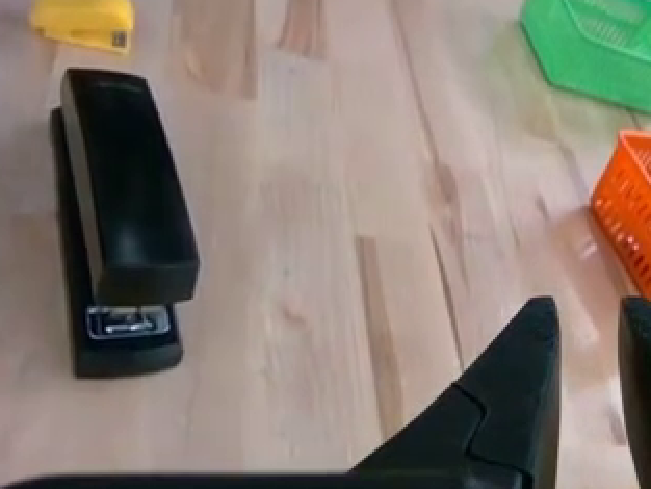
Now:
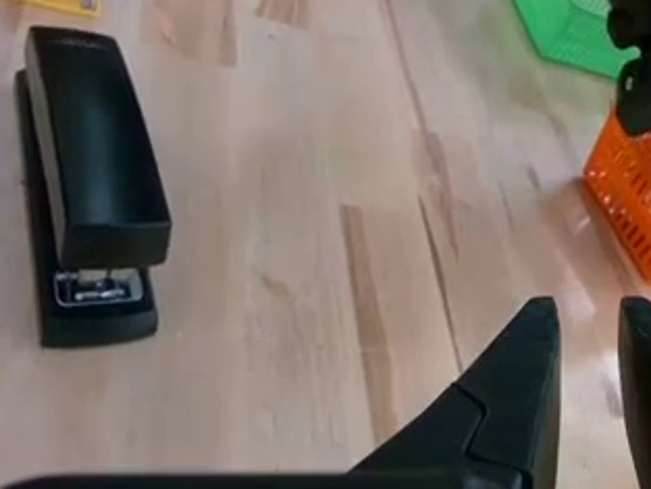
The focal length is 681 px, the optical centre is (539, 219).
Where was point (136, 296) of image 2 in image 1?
[162, 329]
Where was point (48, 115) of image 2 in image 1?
[85, 158]
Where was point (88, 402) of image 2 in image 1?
[117, 431]
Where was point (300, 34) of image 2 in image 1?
[318, 66]
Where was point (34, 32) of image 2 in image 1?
[70, 74]
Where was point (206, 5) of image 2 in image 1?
[229, 39]
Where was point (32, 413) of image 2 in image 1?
[65, 441]
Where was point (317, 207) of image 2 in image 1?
[333, 238]
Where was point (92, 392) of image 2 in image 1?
[121, 421]
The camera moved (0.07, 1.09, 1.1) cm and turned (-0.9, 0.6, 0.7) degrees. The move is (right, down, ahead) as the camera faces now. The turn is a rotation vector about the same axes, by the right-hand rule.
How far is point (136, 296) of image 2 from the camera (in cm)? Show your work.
Same point in image 1: (162, 329)
Lens distortion: small
Without the rotation = (162, 329) rotated by (0.9, -0.6, -0.7) degrees = (155, 323)
Disparity in y = 323 - 296 = 27 px
Pixels from centre = 323 - 219 = 104 px
Depth = (focal length · move down - pixels from centre · move ahead) / disparity = (681 · 1.09 - 104 · 1.1) / 27 = (742.29 - 114.4) / 27 = 627.89 / 27 = 23.3 cm
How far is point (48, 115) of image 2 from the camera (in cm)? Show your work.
Same point in image 1: (85, 158)
Lens distortion: too large to triangulate
Depth by eye ≈ 21.4 cm
